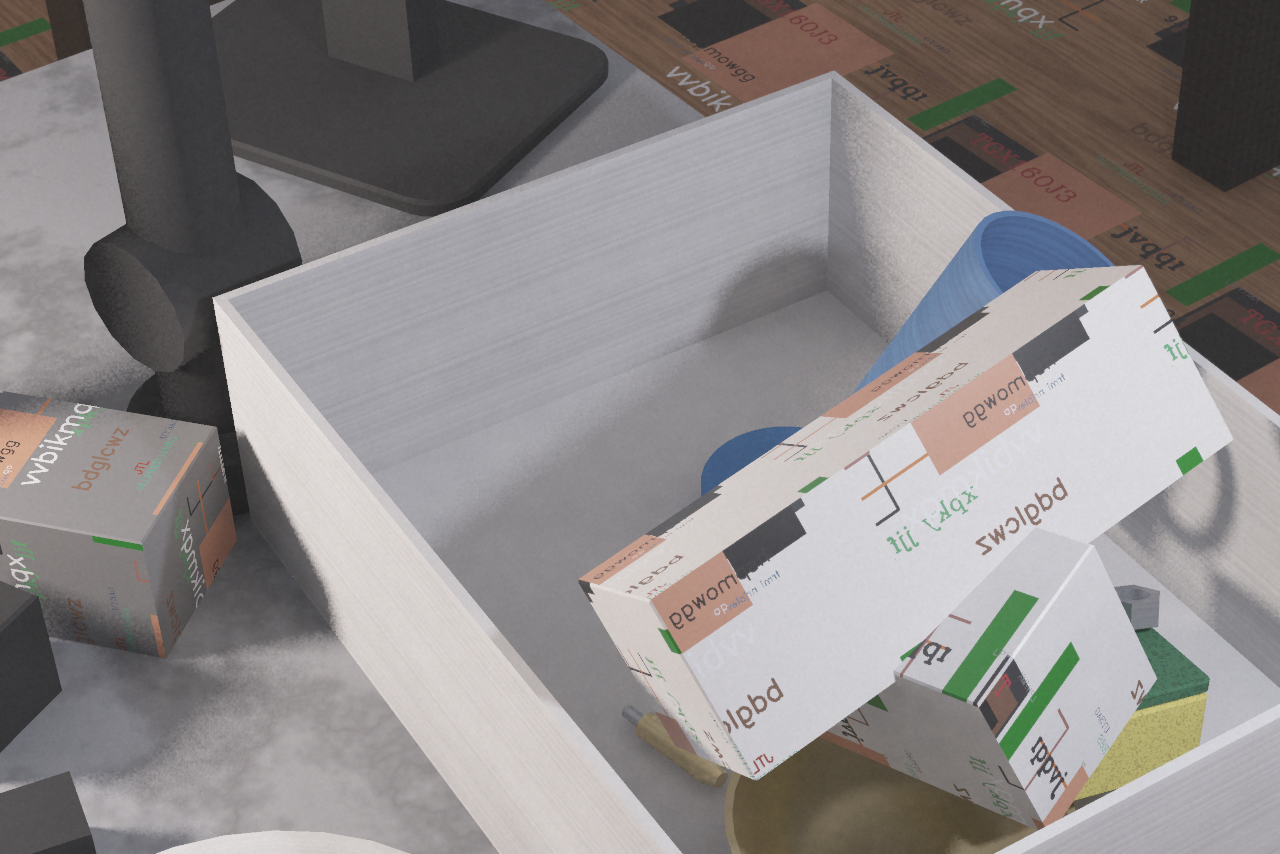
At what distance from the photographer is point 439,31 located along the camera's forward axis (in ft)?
4.49

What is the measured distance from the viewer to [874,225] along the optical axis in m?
1.13

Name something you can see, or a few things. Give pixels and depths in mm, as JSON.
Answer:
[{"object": "box", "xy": [902, 511], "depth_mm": 816}, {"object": "plug", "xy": [678, 756], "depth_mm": 959}]

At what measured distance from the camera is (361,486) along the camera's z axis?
3.028ft

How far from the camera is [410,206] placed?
49.23 inches

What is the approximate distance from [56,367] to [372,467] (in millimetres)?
175

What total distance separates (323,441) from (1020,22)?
1.91 metres

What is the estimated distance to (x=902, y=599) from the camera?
2.680 ft

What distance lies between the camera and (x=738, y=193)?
112.6 centimetres

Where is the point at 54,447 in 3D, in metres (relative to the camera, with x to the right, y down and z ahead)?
(-0.237, 0.008, 1.027)

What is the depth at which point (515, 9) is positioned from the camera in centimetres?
140.4

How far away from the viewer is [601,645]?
3.337 feet

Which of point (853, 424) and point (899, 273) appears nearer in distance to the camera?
point (853, 424)

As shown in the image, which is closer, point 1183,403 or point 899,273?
point 1183,403

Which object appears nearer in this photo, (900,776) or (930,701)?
(930,701)

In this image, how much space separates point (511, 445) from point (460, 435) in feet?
0.08

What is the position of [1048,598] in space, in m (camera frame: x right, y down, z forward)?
(0.130, 0.055, 0.810)

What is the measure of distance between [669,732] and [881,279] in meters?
0.34
